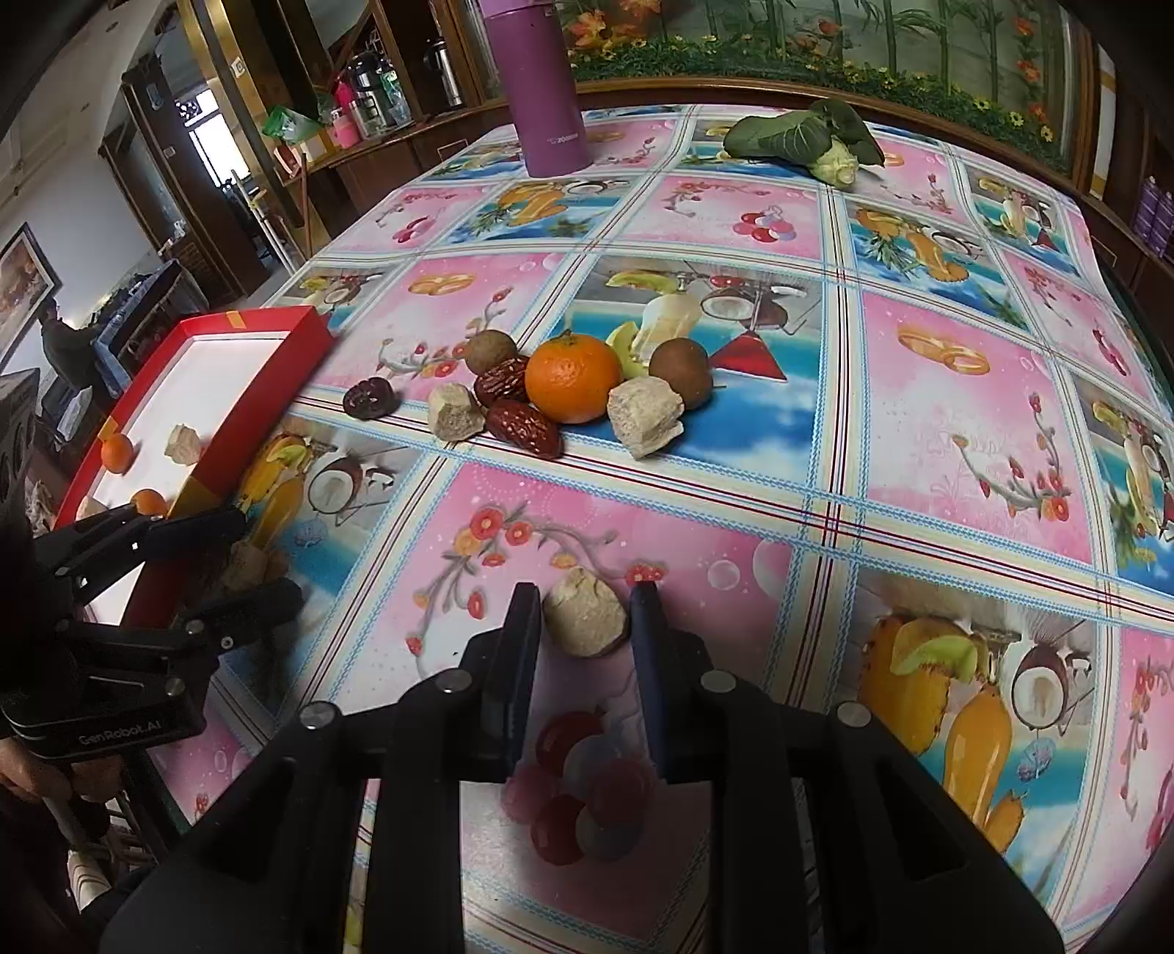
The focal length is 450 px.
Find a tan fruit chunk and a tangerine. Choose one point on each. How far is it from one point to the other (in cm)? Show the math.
Tan fruit chunk: at (585, 621), depth ≈ 11.8 cm
Tangerine: at (573, 379), depth ≈ 15.1 cm
Difference across the image ≈ 7.3 cm
Depth difference = 15.1 - 11.8 = 3.3 cm
Total distance = √(difference across the image² + depth difference²) = √(7.3² + 3.3²) = 8.0 cm
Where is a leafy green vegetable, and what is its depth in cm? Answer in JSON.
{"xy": [800, 136], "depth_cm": 25.3}
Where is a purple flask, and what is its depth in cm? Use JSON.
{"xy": [547, 96], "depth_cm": 28.1}
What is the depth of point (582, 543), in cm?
14.4
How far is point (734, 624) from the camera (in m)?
0.12
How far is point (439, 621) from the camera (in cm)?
13.7
